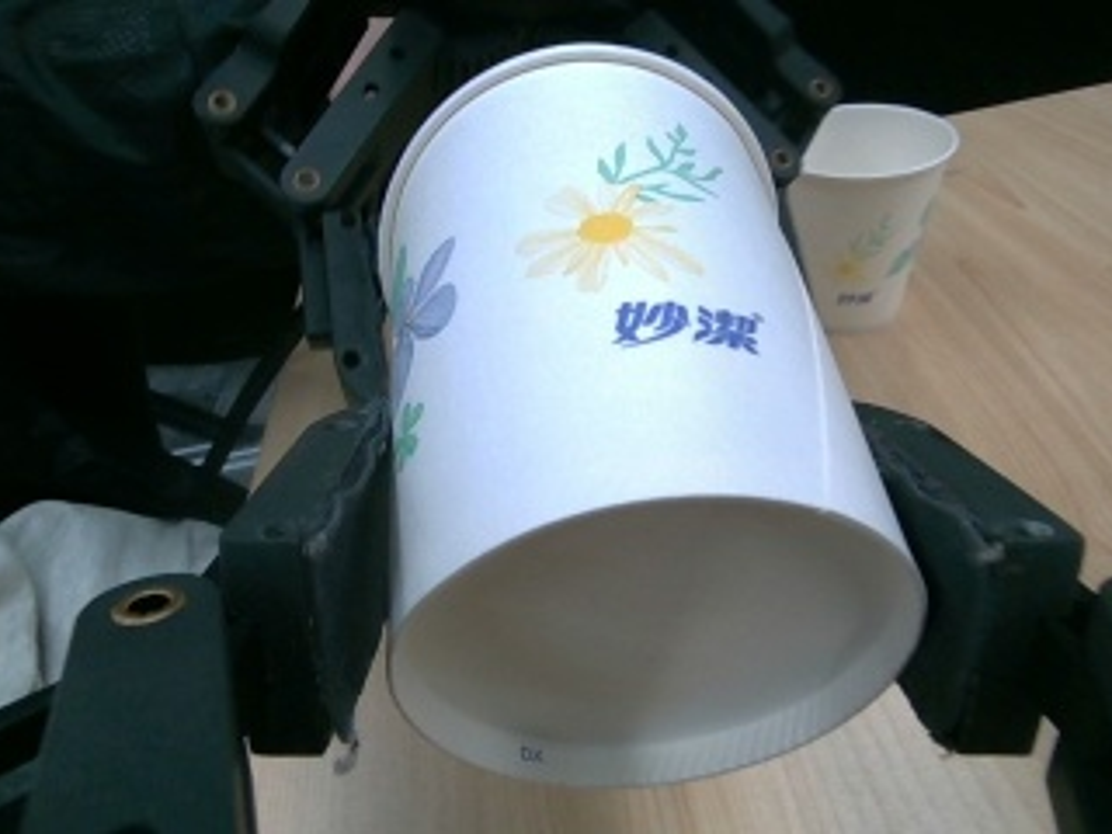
Determine the length of the white paper cup at pixel (661, 595).
The overall length of the white paper cup at pixel (661, 595) works out to 9cm.
Tell me the distance between the camera and the white paper cup at pixel (661, 595).
The estimated depth of the white paper cup at pixel (661, 595) from the camera is 7cm.
What's the white paper cup at pixel (661, 595)'s width?
The white paper cup at pixel (661, 595) has a width of 5cm.
